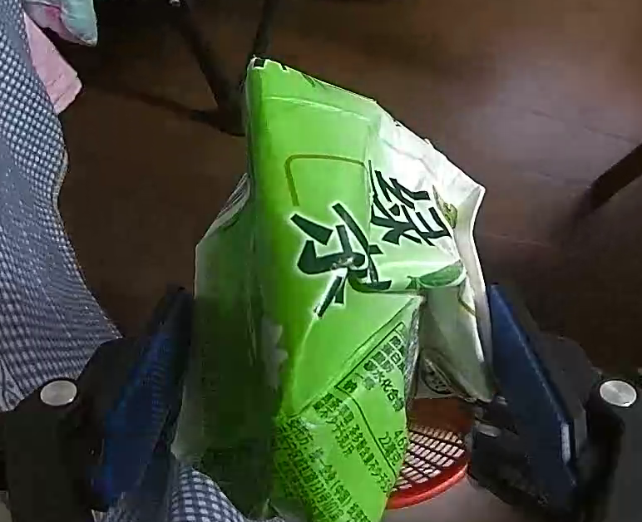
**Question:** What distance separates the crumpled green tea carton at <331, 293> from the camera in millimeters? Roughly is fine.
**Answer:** 76

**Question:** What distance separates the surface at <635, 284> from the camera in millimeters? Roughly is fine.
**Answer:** 623

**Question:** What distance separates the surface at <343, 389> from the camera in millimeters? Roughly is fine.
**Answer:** 75

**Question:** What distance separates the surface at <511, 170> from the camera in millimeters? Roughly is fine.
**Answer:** 650

